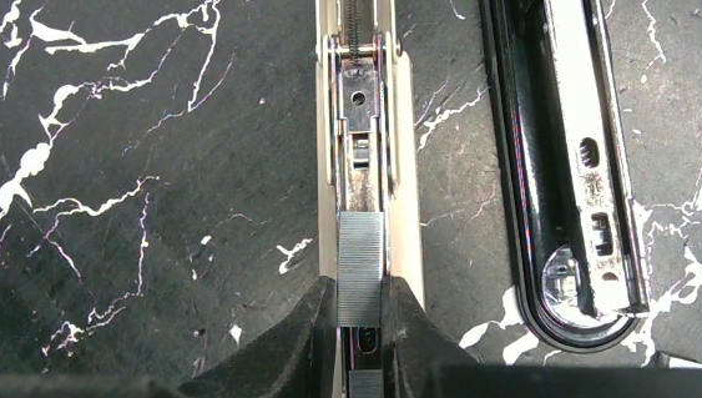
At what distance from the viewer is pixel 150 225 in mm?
198

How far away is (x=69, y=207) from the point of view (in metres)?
0.20

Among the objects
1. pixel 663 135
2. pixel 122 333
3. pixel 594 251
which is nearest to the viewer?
pixel 594 251

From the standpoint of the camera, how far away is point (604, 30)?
5.91 inches

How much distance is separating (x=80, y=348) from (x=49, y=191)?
58 mm

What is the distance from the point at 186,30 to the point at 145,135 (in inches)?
1.58

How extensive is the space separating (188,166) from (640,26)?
0.535 ft

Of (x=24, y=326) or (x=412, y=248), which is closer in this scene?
(x=412, y=248)

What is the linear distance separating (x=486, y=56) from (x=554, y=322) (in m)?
0.09

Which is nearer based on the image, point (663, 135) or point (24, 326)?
point (663, 135)

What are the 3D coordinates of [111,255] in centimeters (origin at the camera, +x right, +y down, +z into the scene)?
(-8.6, 2.0, 19.9)

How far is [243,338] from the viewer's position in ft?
0.63

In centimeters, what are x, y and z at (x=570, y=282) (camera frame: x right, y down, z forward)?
(7.1, 2.7, 16.9)

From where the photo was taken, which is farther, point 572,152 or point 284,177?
point 284,177

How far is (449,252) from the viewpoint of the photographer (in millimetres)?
183

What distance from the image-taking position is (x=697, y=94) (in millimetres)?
175

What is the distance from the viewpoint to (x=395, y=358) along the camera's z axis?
0.09 m

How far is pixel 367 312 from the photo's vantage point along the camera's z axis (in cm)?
14.8

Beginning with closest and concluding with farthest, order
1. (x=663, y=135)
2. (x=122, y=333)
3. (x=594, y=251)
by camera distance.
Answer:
(x=594, y=251)
(x=663, y=135)
(x=122, y=333)

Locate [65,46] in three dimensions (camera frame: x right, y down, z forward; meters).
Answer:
(-0.103, -0.055, 0.205)

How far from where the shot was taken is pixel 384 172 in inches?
6.34

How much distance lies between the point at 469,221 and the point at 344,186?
0.05 m

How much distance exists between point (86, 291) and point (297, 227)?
0.265ft
